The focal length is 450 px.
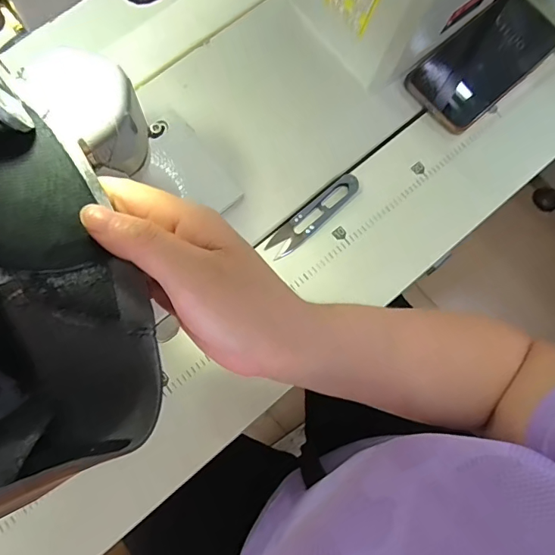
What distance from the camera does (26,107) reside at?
0.212 metres

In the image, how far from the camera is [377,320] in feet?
0.846

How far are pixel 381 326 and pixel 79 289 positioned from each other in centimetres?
16.1

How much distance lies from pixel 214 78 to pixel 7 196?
27.9 centimetres

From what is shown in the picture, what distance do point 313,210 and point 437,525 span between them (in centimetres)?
27.1

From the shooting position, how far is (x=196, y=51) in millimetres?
420

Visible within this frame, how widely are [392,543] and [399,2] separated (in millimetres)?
358

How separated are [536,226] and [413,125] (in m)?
0.960

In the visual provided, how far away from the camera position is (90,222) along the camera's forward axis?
19.7cm

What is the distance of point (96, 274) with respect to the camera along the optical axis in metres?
0.203

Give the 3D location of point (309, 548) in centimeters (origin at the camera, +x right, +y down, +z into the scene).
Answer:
(1.6, 13.8, 22.9)

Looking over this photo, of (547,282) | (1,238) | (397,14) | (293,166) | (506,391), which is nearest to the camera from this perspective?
(1,238)

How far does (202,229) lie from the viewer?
8.17 inches

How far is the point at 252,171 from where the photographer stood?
16.26 inches

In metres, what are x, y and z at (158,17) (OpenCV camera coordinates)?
(-0.119, -0.261, 0.454)

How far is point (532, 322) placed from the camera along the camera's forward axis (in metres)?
1.208

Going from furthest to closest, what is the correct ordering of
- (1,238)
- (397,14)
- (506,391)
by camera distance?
1. (397,14)
2. (506,391)
3. (1,238)

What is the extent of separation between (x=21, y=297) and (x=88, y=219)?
48 millimetres

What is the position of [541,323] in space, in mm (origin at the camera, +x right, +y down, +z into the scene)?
(694, 121, 1202)

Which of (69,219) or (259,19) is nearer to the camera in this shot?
(69,219)

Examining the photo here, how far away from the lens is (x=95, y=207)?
0.658 ft

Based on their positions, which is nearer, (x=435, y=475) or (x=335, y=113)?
(x=435, y=475)

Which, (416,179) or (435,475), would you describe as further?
(416,179)
